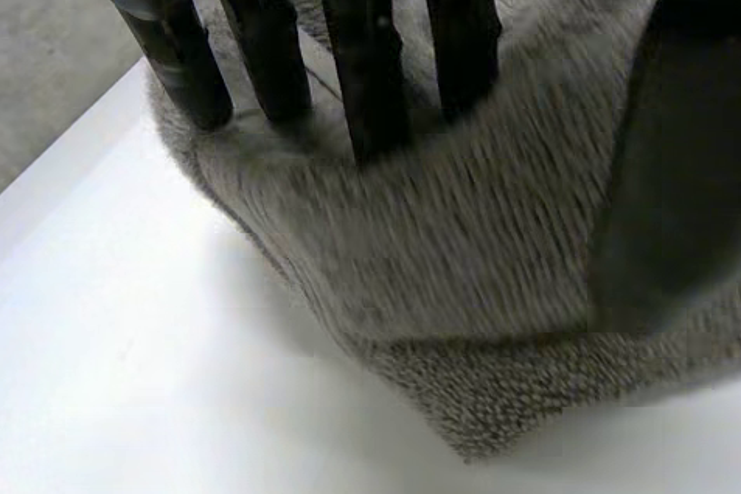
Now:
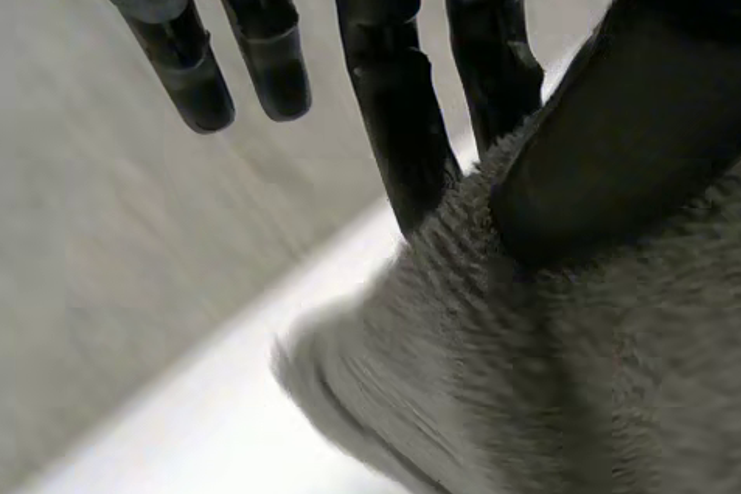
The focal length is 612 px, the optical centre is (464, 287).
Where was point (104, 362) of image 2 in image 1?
out of view
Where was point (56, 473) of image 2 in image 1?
out of view
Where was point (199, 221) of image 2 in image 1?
out of view
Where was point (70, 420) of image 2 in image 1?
out of view
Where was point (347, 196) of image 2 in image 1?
[55, 90]
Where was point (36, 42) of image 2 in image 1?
out of view
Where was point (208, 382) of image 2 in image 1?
out of view
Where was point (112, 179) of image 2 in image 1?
out of view
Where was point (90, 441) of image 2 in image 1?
out of view
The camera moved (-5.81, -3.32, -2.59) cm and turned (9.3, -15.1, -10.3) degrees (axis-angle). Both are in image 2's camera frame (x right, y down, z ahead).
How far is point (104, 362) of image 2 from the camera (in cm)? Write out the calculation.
Same point in image 1: out of view, so can't triangulate
Estimated depth ≈ 58.2 cm
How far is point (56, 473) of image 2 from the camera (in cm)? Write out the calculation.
Same point in image 1: out of view, so can't triangulate
Estimated depth ≈ 54.1 cm
